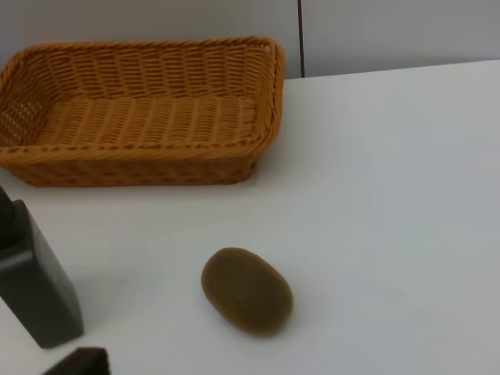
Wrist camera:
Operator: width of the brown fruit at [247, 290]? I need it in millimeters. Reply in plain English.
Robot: The true width of the brown fruit at [247, 290] is 53 mm.
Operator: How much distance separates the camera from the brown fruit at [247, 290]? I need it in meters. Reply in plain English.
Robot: Along the camera's viewing axis, the brown fruit at [247, 290] is 0.425 m out.
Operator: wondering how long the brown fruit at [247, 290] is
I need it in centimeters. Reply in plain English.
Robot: At its longest, the brown fruit at [247, 290] measures roughly 8.2 cm.
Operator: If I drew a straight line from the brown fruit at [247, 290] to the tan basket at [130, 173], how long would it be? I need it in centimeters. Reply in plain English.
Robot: Measured point to point, the brown fruit at [247, 290] and the tan basket at [130, 173] are 19.8 cm apart.
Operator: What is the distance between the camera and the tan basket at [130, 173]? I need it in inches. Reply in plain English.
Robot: Measured from the camera, the tan basket at [130, 173] is 21.5 in away.
